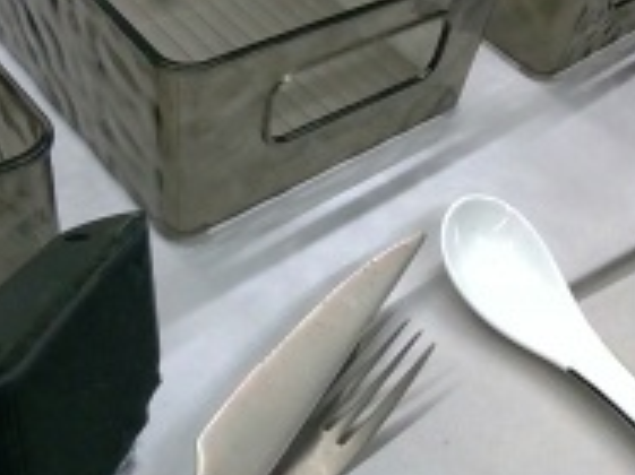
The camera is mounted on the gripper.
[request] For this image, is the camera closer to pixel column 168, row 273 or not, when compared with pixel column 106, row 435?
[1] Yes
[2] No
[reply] 2
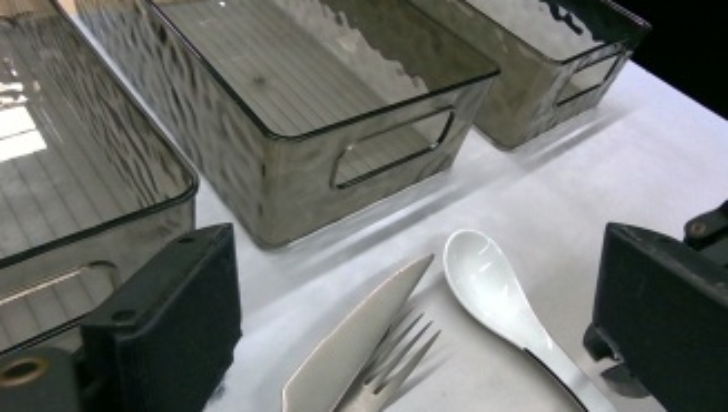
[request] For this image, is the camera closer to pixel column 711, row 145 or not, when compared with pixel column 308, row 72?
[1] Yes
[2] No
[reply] 2
